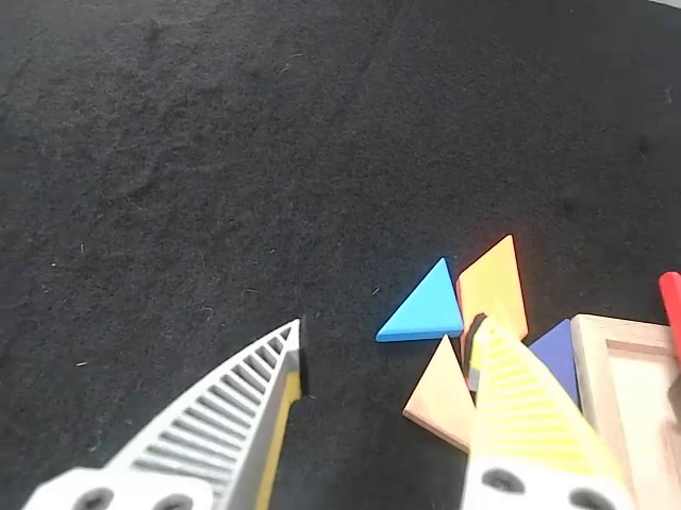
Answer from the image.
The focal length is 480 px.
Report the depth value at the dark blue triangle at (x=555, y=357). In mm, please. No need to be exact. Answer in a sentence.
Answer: Along the camera's viewing axis, the dark blue triangle at (x=555, y=357) is 185 mm out.
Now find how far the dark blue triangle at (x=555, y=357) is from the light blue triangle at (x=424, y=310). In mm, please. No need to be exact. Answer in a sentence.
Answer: A straight line from the light blue triangle at (x=424, y=310) to the dark blue triangle at (x=555, y=357) would be 52 mm long.
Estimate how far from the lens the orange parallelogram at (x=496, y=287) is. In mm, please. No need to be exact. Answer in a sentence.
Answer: The camera depth at the orange parallelogram at (x=496, y=287) is 197 mm.
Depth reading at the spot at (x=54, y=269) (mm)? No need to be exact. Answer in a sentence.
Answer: The camera is separated from the spot at (x=54, y=269) by 197 mm.
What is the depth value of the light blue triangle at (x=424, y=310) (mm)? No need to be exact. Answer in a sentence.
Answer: In camera coordinates, the light blue triangle at (x=424, y=310) has a depth of 189 mm.
